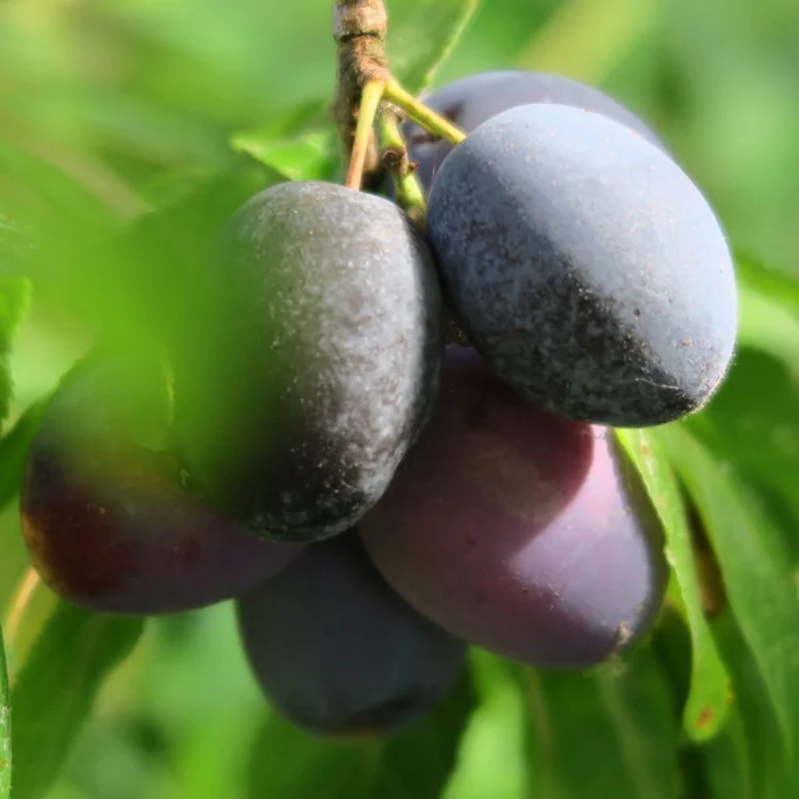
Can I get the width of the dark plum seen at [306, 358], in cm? approx. 3 cm
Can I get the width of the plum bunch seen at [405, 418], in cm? approx. 8 cm
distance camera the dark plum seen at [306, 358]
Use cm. approx. 18 cm
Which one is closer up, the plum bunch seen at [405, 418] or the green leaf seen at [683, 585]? the plum bunch
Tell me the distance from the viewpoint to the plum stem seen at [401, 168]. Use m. approx. 0.21 m
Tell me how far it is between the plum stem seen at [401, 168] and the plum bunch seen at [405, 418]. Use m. approx. 0.04 m
